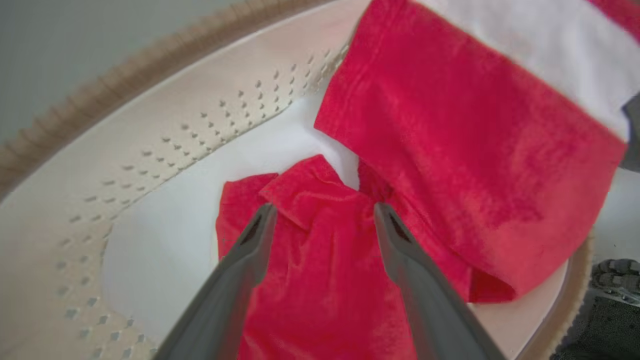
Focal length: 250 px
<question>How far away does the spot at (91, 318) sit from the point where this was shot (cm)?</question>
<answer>Its depth is about 14.0 centimeters.</answer>
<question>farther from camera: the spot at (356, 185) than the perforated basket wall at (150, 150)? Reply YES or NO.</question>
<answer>YES</answer>
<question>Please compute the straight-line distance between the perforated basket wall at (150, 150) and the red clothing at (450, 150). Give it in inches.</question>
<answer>Approximately 7.1 inches.</answer>
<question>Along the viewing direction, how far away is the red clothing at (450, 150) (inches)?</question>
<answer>Roughly 5.6 inches.</answer>
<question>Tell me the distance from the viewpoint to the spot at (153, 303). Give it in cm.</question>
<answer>That's 17.8 centimeters.</answer>
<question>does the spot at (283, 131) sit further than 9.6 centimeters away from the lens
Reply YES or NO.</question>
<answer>YES</answer>
